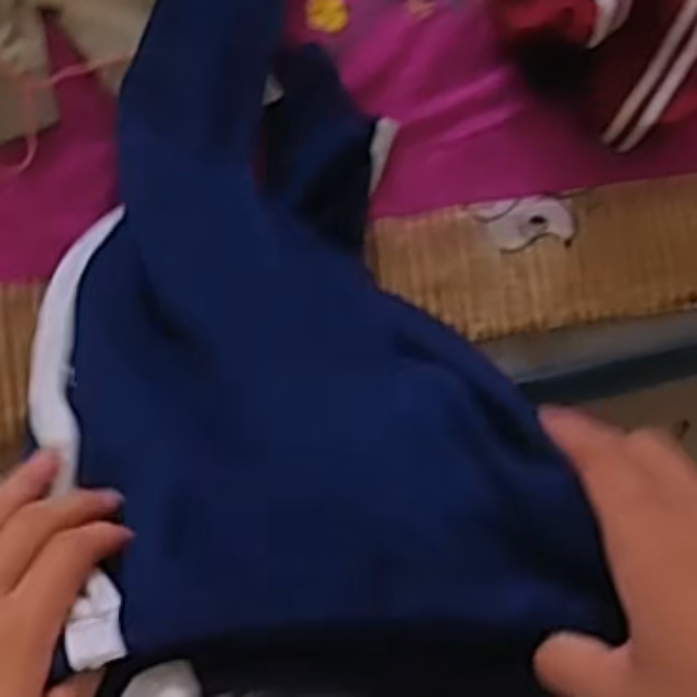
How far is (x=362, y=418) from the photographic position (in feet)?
1.705

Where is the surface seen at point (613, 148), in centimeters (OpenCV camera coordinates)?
(24.2, -18.3, 101.4)

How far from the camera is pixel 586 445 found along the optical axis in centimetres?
41.8

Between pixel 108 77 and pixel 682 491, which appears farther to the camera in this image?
pixel 108 77

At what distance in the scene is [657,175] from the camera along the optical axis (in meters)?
1.042

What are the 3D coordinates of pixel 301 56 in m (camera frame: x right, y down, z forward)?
(-0.041, -0.259, 0.964)

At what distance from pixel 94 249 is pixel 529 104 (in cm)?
46.7

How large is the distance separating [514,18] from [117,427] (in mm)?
616

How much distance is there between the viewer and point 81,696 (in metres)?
0.425

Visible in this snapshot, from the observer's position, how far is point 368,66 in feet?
3.219

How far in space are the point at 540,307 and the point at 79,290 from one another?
0.517 meters

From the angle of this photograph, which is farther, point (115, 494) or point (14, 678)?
point (115, 494)

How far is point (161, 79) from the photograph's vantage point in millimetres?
877

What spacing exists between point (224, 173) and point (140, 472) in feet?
1.344

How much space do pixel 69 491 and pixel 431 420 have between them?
0.557 ft

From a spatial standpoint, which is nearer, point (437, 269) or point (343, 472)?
point (343, 472)

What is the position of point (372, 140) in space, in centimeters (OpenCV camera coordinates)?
(2.1, -18.6, 98.1)

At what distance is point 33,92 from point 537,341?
20.03 inches

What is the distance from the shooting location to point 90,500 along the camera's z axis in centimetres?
49.9

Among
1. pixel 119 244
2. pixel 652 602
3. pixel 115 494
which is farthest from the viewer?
pixel 119 244

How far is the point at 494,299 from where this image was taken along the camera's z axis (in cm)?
102.4

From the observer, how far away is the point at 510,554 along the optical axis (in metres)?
0.433

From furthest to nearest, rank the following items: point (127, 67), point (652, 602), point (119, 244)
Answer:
1. point (127, 67)
2. point (119, 244)
3. point (652, 602)
